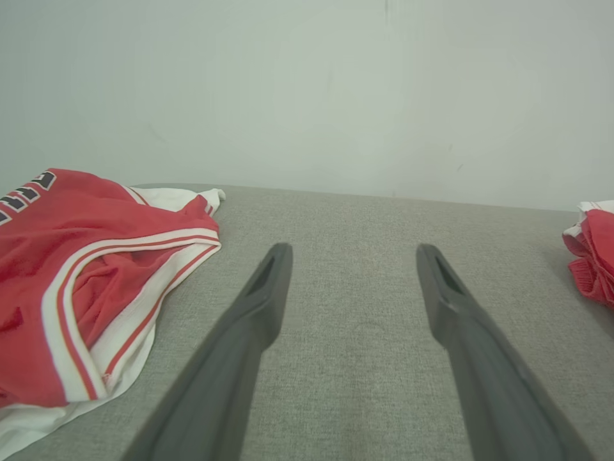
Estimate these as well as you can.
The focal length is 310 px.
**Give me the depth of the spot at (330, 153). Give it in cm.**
58.4 centimeters.

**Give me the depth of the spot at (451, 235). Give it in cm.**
32.7 centimeters.

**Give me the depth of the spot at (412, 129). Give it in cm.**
54.7 centimeters.

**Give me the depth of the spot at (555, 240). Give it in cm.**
32.2 centimeters.

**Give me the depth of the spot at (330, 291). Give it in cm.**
25.0 centimeters.

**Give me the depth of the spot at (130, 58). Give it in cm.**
54.1 centimeters.

